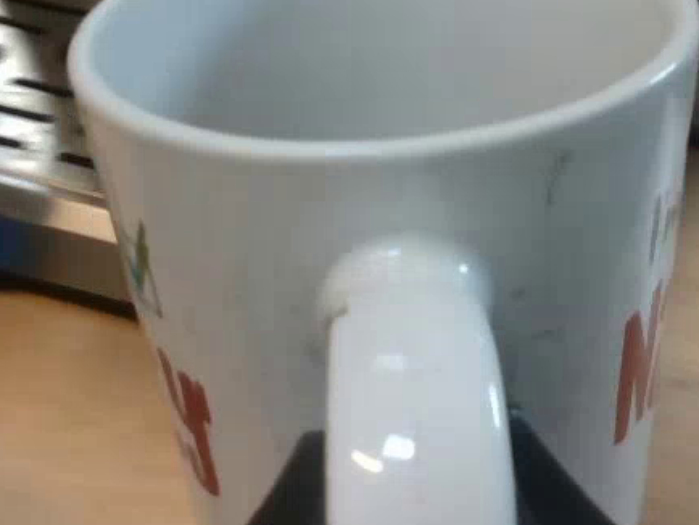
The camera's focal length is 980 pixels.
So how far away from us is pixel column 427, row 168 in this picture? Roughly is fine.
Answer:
10 cm.
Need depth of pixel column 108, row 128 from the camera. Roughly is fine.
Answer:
12 cm.
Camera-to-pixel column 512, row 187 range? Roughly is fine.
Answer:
11 cm.
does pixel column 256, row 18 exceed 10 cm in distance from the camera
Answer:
Yes.
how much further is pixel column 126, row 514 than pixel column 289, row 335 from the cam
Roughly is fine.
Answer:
22 cm.
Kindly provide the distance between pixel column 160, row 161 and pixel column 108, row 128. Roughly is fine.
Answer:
1 cm.
